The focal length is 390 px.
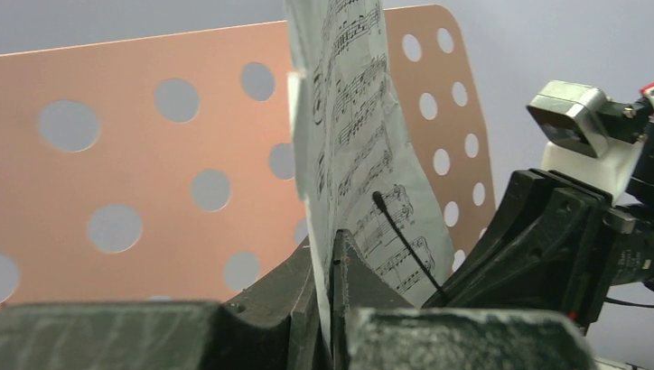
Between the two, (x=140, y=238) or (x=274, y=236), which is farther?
(x=274, y=236)

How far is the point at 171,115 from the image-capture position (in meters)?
0.183

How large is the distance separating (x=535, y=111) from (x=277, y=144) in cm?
16.2

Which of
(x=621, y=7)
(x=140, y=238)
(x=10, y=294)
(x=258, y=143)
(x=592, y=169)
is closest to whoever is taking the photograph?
(x=10, y=294)

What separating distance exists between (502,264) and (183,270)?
0.186 m

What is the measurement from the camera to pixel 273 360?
0.164 feet

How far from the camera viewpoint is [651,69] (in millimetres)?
573

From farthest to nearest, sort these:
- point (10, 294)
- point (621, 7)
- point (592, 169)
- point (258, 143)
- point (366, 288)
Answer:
point (621, 7) > point (592, 169) > point (258, 143) > point (10, 294) > point (366, 288)

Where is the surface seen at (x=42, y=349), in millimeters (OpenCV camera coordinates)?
(-23, 13, 32)

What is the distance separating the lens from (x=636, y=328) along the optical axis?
71.3 cm

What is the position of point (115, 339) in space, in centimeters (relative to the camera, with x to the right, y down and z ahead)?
(-1.7, 1.3, 3.3)

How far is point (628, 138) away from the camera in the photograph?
21.0cm

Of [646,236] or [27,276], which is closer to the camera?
[27,276]

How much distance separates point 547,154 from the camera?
0.265m

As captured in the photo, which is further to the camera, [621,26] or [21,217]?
[621,26]

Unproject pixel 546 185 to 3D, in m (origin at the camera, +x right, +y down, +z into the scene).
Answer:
(0.143, 0.000, 0.246)

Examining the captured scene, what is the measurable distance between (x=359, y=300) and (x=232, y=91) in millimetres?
149

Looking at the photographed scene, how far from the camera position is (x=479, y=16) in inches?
27.00

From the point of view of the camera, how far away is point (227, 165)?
0.198m

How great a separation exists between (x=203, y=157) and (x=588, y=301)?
240 mm

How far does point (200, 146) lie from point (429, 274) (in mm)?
157

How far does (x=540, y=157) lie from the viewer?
2.313ft
